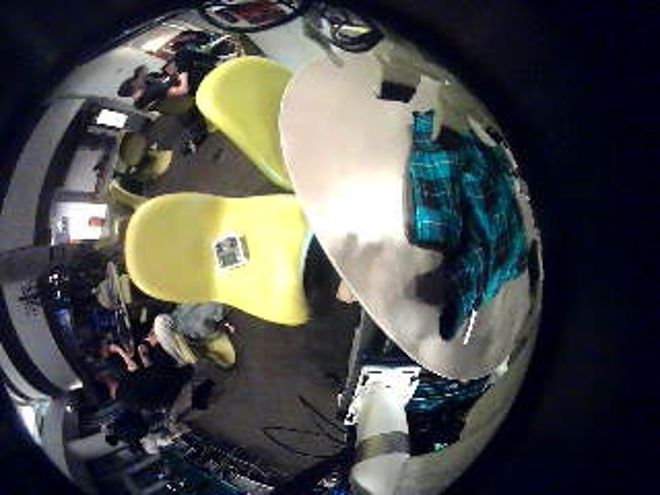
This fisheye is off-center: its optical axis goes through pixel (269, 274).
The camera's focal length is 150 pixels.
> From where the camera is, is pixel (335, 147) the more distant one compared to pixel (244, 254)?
no
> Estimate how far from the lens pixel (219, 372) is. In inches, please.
55.9 inches
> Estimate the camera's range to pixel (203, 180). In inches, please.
56.0 inches
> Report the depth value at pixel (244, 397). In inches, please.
54.3 inches
